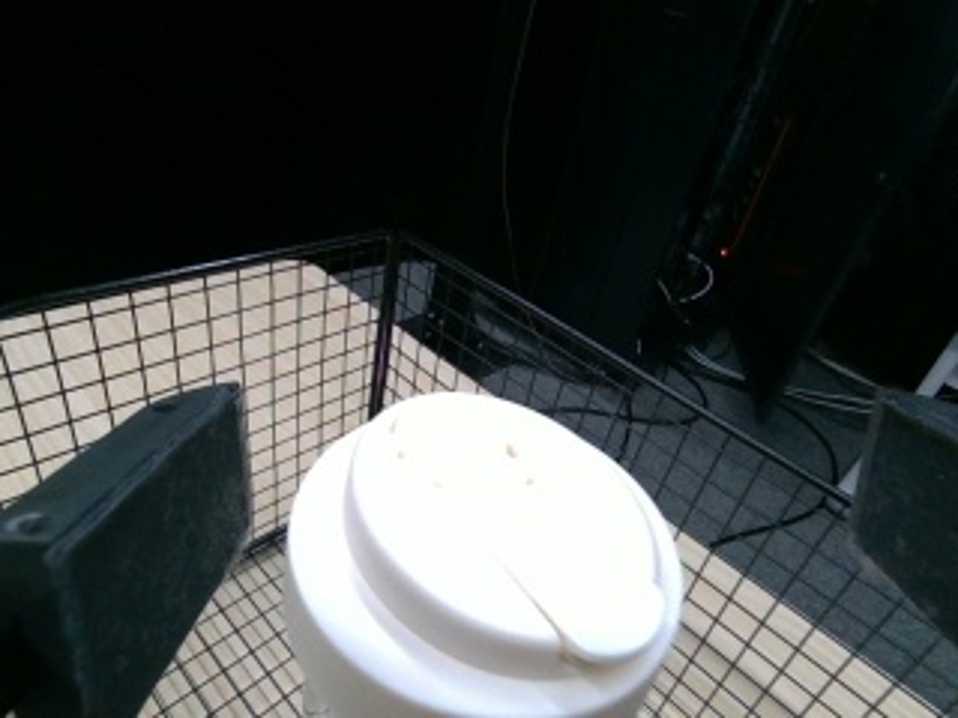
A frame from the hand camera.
The real width of the white lid at (x=501, y=537) is roughly 6.4 cm.
